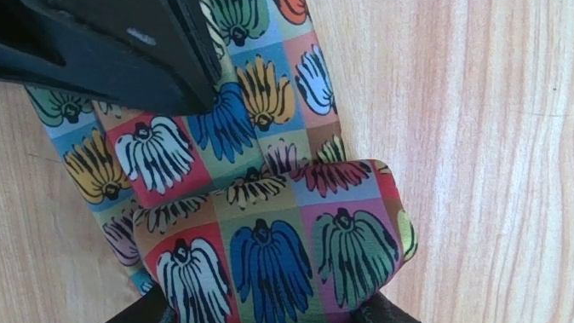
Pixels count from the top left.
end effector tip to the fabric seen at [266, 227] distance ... 3.9 centimetres
